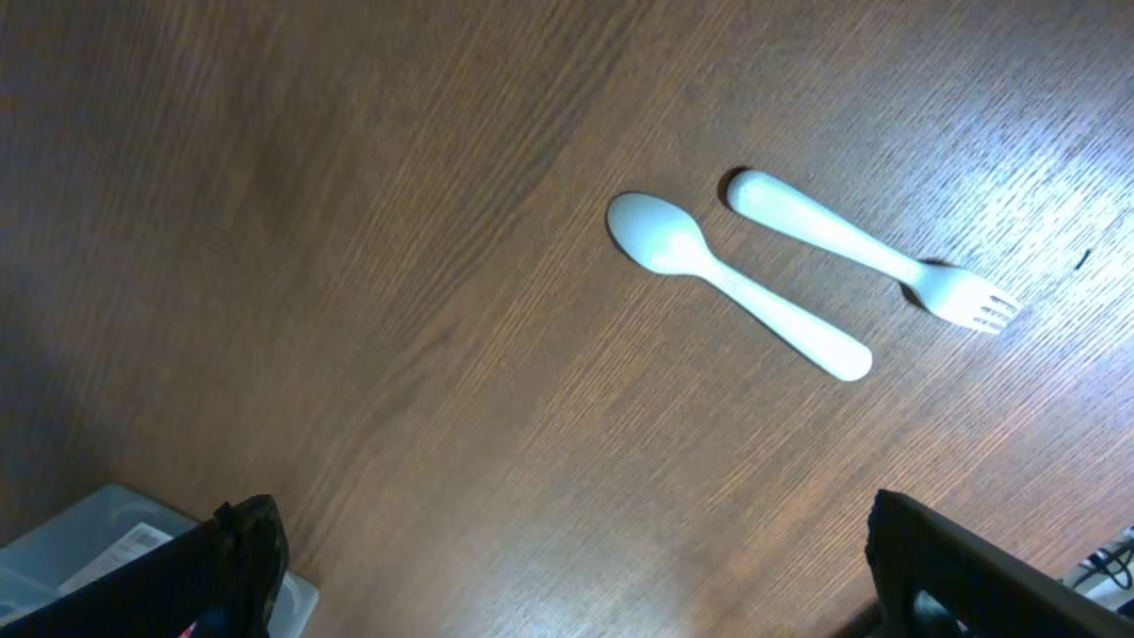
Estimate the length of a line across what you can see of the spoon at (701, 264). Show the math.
True span ≈ 16.0 cm
Edges: (611, 204), (864, 373)
Span in pixels = √((864 − 611)² + (373 − 204)²) = 304 px
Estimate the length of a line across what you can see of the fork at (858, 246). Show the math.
True span ≈ 15.8 cm
Edges: (730, 182), (1009, 321)
Span in pixels = √((1009 − 730)² + (321 − 182)²) = 312 px
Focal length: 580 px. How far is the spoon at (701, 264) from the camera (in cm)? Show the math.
Distance from the camera = focal length × true span ÷ span in pixels = 580 × 16.0 ÷ 304 = 30.5 cm
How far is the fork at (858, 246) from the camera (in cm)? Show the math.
Distance from the camera = focal length × true span ÷ span in pixels = 580 × 15.8 ÷ 312 = 29.4 cm
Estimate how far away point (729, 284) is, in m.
0.295
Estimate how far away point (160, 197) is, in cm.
31.5
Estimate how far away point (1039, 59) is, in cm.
24.9
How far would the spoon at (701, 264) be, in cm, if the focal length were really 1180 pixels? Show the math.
Distance from the camera = focal length × true span ÷ span in pixels = 1180 × 16.0 ÷ 304 = 62.1 cm
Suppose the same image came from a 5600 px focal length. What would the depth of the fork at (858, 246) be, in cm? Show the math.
Distance from the camera = focal length × true span ÷ span in pixels = 5600 × 15.8 ÷ 312 = 283.6 cm
